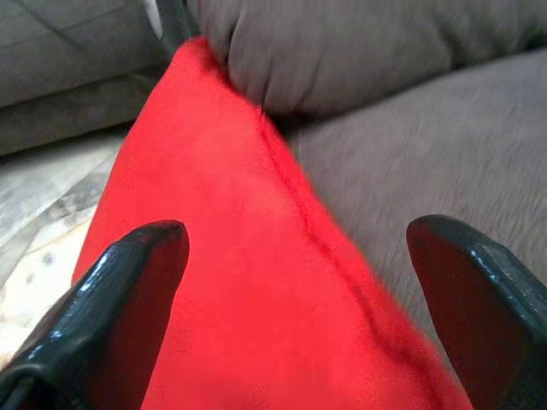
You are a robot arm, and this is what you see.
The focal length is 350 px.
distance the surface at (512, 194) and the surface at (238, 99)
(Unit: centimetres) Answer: 17.1 cm
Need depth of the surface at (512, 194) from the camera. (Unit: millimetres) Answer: 163 mm
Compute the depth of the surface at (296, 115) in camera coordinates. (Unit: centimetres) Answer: 25.2 cm
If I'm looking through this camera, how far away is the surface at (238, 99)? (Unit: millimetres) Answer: 240 mm
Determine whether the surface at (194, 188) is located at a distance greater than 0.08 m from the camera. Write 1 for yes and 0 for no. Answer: 1
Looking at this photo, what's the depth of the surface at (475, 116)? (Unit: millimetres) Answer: 206 mm
